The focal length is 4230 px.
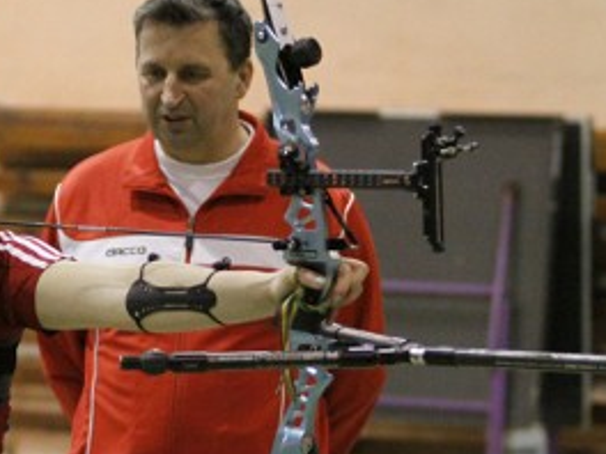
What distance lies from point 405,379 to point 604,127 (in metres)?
1.46

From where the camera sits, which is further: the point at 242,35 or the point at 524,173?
the point at 524,173

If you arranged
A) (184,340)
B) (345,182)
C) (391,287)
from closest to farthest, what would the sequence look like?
(345,182)
(184,340)
(391,287)

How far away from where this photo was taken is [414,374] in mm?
15755

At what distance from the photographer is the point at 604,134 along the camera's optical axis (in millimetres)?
16211

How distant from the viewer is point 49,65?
59.9ft

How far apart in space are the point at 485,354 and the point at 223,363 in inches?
14.1

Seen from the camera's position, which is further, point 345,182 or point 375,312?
point 375,312

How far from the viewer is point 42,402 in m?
17.9

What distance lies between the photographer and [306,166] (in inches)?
189

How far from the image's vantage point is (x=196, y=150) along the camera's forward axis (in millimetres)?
5989

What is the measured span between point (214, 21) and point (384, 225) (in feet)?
32.4

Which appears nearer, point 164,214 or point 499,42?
point 164,214

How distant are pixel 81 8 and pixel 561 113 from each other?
250 cm

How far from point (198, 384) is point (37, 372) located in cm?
1207

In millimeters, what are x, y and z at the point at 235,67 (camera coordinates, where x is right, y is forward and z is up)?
(-95, 5930, 224)

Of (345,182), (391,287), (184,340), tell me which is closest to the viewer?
(345,182)

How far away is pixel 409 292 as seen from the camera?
15620 millimetres

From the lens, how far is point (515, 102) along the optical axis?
662 inches

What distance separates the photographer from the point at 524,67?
1681 centimetres

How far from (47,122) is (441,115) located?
8.09 feet

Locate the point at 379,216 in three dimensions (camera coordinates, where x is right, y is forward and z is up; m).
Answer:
(0.28, 15.65, 0.04)

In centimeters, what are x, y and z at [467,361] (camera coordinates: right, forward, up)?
(16, 419, -13)
